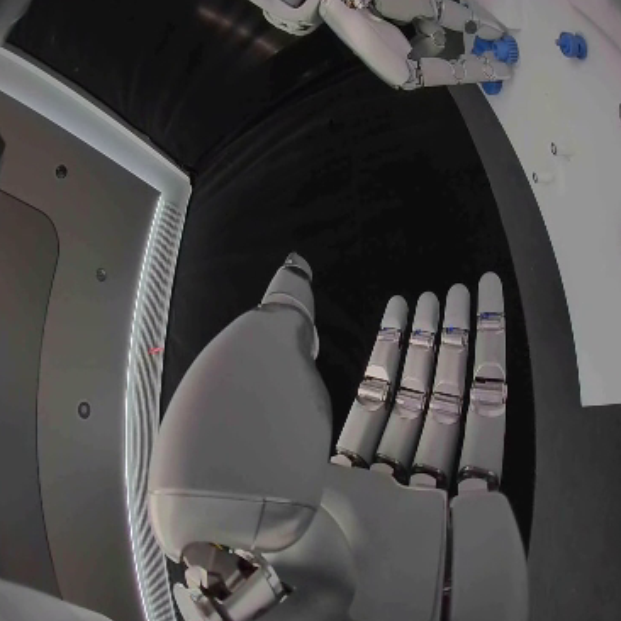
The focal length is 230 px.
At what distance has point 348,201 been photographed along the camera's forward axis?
0.738m

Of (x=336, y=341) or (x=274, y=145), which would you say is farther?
(x=274, y=145)

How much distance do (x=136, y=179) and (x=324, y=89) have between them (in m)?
1.199

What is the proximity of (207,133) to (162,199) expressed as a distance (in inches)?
18.08

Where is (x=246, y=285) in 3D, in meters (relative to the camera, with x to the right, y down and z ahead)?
(-0.257, -0.082, 0.909)

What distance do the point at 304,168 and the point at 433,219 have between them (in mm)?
555

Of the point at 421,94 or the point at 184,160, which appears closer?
the point at 421,94

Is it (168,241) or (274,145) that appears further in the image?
(168,241)

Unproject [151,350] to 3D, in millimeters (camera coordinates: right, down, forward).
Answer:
(-928, 170, 1152)

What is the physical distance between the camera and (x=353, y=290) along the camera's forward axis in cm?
65.7

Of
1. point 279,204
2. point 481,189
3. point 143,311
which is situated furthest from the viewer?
point 143,311

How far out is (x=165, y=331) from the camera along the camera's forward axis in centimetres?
123.4

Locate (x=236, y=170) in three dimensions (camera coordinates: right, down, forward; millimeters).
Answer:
(-423, -640, 1194)

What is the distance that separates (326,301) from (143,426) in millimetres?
1178

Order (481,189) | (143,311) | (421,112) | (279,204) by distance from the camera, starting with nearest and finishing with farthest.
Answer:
(481,189) < (421,112) < (279,204) < (143,311)

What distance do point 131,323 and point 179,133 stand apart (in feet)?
3.305

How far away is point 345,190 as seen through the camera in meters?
0.754

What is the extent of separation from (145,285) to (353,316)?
1229 mm

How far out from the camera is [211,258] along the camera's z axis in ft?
3.632

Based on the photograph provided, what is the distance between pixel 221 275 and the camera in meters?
1.023

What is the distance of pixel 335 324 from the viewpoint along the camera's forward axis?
26.12 inches

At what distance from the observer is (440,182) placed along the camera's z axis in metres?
0.580

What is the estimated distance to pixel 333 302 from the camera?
0.683 metres
